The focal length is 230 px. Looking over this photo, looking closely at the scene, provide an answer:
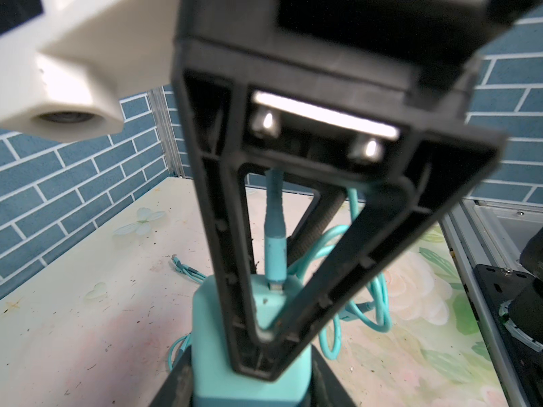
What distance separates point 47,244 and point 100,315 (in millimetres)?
238

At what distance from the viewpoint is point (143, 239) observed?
461mm

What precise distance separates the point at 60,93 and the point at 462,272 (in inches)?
20.74

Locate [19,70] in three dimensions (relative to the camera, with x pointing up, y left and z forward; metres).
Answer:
(0.035, 0.071, 0.060)

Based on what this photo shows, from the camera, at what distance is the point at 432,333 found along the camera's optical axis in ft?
1.022

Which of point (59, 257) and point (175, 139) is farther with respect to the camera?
point (175, 139)

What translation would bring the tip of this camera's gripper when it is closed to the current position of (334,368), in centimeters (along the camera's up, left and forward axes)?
(-12.8, -8.6, 18.1)

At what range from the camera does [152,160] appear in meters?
0.672

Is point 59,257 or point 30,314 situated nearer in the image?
point 30,314

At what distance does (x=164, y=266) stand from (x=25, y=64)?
0.392 meters

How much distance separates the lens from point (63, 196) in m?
0.444

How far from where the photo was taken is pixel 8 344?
0.916 feet

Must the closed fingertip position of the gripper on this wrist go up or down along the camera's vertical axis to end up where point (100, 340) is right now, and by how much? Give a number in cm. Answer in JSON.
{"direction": "down", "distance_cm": 12.3}

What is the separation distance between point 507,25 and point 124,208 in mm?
707

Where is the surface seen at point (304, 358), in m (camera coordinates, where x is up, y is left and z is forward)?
(-0.048, -0.010, 0.073)

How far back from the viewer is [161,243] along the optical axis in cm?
45.0

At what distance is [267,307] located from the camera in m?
0.070

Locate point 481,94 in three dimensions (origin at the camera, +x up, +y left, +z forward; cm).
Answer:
(17.9, -37.0, 46.6)

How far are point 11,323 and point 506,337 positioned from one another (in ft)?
2.288

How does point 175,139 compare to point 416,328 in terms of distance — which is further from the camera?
point 175,139

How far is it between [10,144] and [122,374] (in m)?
0.409

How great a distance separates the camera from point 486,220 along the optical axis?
0.505 meters

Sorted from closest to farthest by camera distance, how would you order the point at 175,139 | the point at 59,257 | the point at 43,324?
the point at 43,324 < the point at 59,257 < the point at 175,139

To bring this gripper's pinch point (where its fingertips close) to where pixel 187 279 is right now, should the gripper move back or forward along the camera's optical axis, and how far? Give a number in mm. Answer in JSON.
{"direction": "forward", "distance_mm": 287}

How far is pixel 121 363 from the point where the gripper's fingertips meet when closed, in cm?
29.0

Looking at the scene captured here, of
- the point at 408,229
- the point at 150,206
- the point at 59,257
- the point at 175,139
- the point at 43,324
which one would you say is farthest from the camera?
the point at 175,139

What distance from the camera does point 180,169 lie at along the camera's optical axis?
757 mm
